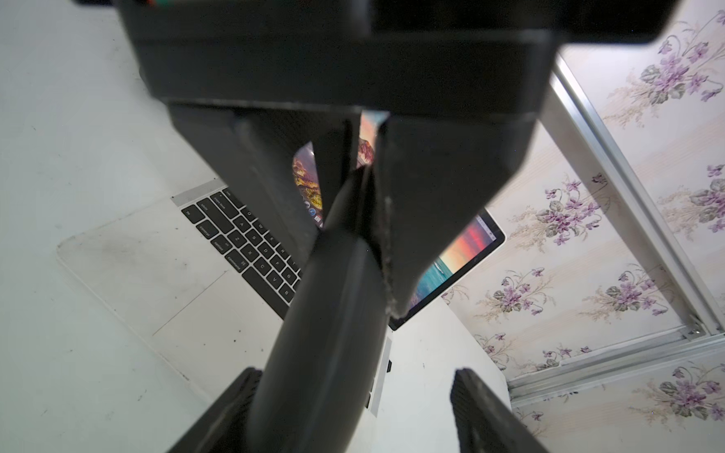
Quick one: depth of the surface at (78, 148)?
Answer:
Around 0.224 m.
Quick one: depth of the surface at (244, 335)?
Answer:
Around 0.246 m.
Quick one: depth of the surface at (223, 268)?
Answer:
Around 0.263 m.
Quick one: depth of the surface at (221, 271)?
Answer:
Around 0.260 m.
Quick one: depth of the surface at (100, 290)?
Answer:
Around 0.188 m.
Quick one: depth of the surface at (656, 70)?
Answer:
Around 0.443 m.
